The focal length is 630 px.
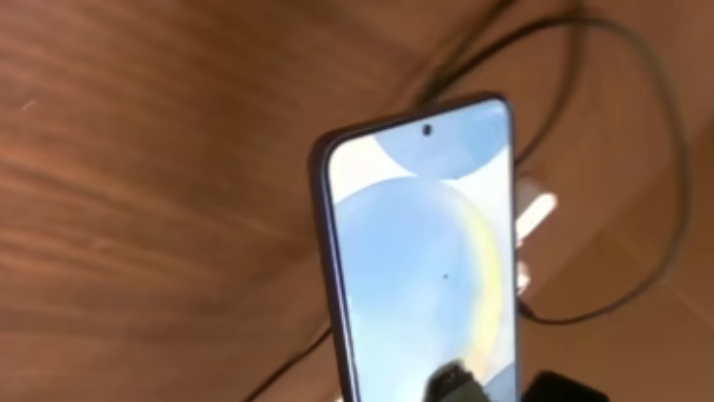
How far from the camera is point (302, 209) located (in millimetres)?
338

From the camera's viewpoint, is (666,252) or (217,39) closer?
(217,39)

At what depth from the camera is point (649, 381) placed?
801 millimetres

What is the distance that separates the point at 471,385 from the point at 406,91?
169 mm

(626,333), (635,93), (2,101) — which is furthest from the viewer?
(626,333)

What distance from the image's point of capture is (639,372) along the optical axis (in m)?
0.81

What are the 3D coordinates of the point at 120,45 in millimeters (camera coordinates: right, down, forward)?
(-75, -49, 204)

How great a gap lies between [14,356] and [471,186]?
0.21m

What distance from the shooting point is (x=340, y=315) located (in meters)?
0.17

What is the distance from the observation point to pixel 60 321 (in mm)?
272

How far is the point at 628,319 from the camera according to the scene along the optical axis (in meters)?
0.83

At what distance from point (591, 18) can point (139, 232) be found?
308mm

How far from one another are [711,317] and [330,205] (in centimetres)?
78.8

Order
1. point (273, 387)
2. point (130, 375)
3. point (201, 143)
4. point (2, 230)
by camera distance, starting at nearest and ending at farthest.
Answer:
1. point (2, 230)
2. point (201, 143)
3. point (130, 375)
4. point (273, 387)

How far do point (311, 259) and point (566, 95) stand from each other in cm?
23.1

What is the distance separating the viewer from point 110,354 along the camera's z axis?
1.029ft

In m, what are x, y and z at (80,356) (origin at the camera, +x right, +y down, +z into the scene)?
(-0.134, 0.075, 0.298)

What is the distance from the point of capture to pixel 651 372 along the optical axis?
2.632ft

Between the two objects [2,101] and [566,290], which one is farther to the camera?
[566,290]

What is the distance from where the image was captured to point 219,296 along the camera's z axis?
0.34m

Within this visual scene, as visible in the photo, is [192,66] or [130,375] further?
[130,375]

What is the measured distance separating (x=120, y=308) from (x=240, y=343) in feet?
0.38

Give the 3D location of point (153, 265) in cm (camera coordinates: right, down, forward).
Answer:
(-9.4, 3.0, 28.8)
